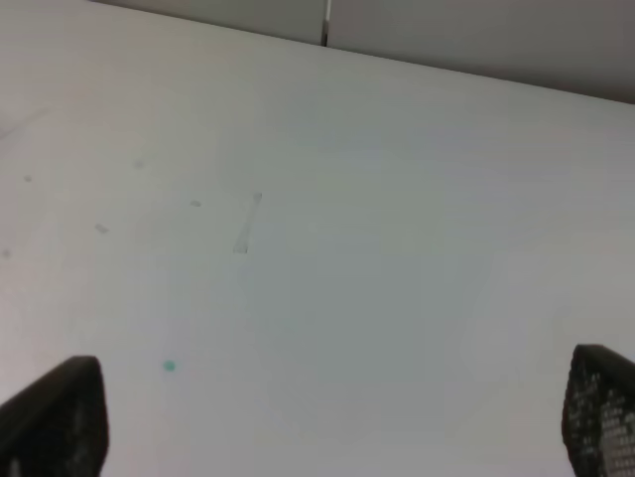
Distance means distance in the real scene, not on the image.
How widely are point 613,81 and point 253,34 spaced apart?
1.277 ft

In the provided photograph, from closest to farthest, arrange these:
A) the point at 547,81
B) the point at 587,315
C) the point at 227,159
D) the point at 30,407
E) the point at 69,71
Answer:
the point at 30,407, the point at 587,315, the point at 227,159, the point at 69,71, the point at 547,81

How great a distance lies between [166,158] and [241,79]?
13.9 cm

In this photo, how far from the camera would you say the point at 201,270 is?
45.0cm

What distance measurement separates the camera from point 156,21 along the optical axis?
66.5cm

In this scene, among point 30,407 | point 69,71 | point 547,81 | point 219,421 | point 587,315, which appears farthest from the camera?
point 547,81

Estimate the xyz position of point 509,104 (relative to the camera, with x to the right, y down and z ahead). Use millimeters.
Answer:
(201, -142, 620)

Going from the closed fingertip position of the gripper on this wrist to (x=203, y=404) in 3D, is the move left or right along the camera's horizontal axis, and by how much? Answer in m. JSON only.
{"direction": "left", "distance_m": 0.075}

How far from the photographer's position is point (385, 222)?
498 millimetres

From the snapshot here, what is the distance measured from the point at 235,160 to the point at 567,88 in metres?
0.377

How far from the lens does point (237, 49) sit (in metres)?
0.644

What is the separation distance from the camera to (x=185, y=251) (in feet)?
1.510

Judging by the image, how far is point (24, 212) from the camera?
0.472 metres

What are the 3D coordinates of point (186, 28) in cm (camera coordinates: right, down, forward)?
(-14.0, -23.5, 66.1)

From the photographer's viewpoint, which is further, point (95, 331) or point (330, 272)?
point (330, 272)

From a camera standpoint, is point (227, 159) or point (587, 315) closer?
point (587, 315)

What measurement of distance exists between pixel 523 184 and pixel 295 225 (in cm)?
21.5

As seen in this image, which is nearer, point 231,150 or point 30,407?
point 30,407

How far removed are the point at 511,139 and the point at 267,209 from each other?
0.255 metres

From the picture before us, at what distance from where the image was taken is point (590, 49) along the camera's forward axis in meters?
0.616

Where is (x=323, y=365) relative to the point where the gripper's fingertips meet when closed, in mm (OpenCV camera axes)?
(2, 52, 286)

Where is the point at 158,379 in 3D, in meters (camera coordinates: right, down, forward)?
(-0.101, 0.088, 0.391)

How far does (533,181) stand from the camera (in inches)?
21.50

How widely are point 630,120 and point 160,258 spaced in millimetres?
490

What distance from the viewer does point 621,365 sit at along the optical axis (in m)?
0.106

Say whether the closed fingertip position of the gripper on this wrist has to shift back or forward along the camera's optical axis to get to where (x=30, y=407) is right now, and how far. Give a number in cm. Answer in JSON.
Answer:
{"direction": "back", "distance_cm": 2.5}

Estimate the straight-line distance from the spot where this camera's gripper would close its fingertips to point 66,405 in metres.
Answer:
0.050
